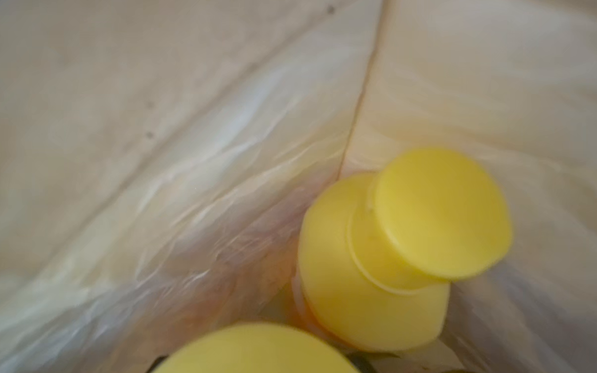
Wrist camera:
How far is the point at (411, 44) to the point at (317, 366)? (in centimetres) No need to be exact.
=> Roughly 6 cm in a straight line.
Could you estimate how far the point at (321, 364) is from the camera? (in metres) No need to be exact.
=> I'd say 0.06 m.
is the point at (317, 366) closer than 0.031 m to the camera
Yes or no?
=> No.
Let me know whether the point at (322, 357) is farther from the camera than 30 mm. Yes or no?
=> Yes.
